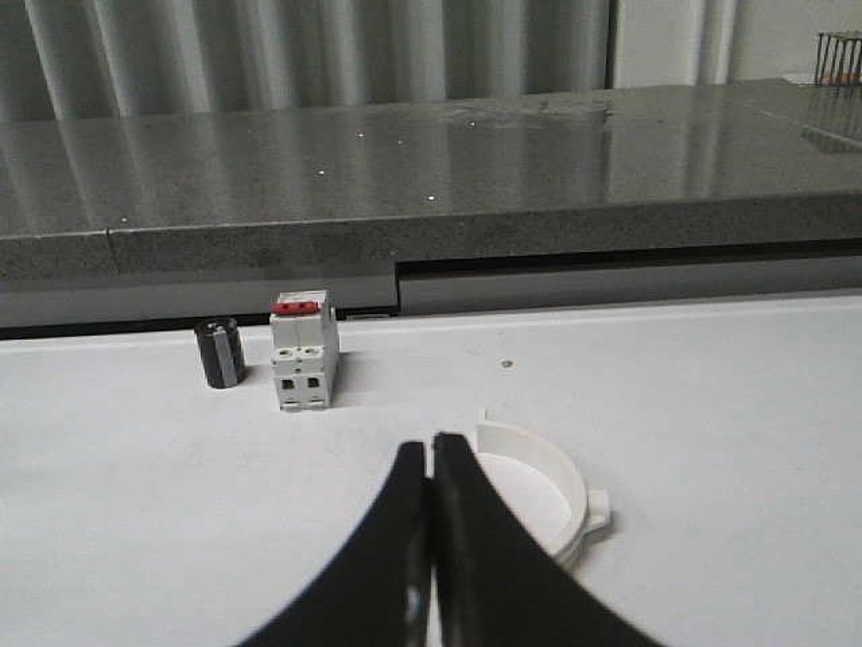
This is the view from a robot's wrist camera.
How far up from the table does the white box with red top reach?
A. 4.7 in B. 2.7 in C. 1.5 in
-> B
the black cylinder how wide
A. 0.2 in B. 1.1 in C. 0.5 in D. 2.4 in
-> B
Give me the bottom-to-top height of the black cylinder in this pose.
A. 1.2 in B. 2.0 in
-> B
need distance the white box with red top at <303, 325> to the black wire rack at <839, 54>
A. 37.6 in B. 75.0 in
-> A
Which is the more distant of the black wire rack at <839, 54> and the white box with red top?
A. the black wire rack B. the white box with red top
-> A
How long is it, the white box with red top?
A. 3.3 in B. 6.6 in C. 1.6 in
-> A
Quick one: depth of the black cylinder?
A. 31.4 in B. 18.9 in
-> B
